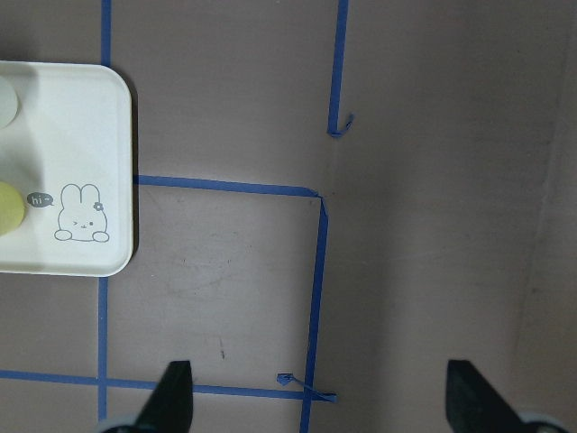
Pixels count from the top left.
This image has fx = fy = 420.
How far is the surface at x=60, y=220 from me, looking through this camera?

456 millimeters

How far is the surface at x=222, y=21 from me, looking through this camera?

427 millimeters

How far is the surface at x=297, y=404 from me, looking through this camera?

495 millimeters

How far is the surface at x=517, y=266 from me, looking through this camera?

471 millimeters

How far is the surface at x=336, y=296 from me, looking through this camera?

475 millimeters

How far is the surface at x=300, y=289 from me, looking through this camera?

473 millimeters

